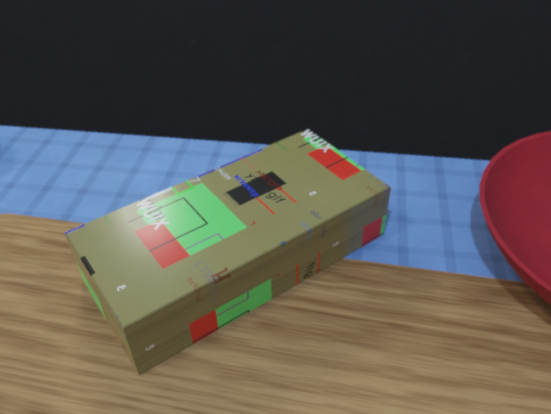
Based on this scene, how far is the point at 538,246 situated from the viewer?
0.352 m

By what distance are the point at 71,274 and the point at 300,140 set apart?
17.8 centimetres

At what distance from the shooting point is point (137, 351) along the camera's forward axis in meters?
0.279

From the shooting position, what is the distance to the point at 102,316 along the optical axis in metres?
0.322

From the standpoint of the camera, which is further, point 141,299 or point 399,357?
point 399,357

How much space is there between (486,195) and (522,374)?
107 millimetres

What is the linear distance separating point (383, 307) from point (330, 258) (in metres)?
0.046

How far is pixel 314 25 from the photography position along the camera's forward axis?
0.563m

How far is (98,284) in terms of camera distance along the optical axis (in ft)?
0.933

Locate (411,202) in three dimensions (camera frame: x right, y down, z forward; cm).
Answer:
(10.0, -0.3, 39.5)

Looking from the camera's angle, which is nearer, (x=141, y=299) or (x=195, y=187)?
(x=141, y=299)

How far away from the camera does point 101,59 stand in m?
0.628

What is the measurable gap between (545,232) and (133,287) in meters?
0.269

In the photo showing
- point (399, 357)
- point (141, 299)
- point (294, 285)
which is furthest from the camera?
point (294, 285)

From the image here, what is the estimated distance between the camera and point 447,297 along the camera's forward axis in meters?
0.328

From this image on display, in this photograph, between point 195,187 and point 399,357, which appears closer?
point 399,357

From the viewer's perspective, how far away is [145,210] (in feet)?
1.079

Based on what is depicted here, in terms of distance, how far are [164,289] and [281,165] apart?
12.3 cm

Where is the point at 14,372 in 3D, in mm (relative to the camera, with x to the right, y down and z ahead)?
(-143, 90, 295)

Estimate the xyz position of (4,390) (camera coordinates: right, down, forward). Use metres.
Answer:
(-0.144, 0.098, 0.287)

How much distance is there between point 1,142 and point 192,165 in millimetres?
174

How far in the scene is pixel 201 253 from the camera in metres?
0.300

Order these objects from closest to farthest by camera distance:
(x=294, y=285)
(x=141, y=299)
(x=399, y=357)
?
(x=141, y=299), (x=399, y=357), (x=294, y=285)
